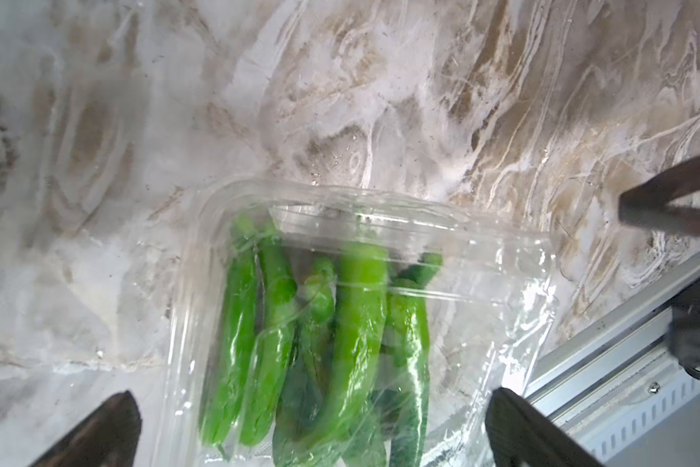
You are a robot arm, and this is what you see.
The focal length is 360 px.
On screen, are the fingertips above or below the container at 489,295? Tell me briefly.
In the camera image, the fingertips are below the container at 489,295.
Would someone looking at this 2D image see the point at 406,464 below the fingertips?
Yes.
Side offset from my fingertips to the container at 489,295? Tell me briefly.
Just about 4.1 in to the right.
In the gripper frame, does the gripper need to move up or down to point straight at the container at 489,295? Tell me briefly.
Shift down.
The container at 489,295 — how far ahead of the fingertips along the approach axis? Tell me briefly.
4.1 in in the pointing direction.
